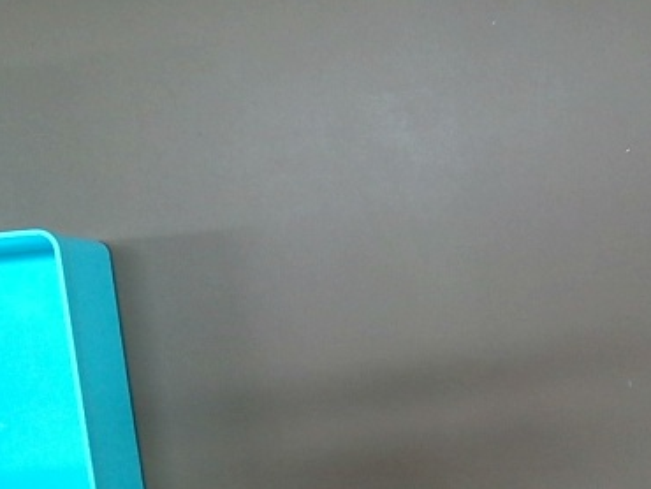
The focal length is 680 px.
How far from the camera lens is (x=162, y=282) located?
56.3cm

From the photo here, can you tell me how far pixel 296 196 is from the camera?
21.54 inches

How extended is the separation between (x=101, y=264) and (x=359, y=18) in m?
0.27

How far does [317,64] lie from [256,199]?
0.375 feet

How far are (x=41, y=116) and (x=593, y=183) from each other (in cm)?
43.3

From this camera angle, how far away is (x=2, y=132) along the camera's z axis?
22.56 inches

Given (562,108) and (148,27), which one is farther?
(148,27)

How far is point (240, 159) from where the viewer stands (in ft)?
1.81

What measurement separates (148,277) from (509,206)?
291mm

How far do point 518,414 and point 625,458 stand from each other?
0.10m

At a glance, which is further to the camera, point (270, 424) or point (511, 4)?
point (270, 424)

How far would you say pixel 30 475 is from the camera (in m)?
0.58

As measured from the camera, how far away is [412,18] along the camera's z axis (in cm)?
53.0

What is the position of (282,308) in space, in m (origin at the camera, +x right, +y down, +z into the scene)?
(-0.033, 0.052, 0.553)

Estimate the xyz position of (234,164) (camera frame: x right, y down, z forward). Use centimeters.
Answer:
(-6.8, -6.1, 55.2)

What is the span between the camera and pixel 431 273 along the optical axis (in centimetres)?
53.7

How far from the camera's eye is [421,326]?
540mm

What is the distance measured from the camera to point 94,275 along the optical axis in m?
0.53

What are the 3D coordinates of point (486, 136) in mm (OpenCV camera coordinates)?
(126, -84, 527)

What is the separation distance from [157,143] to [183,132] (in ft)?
0.07
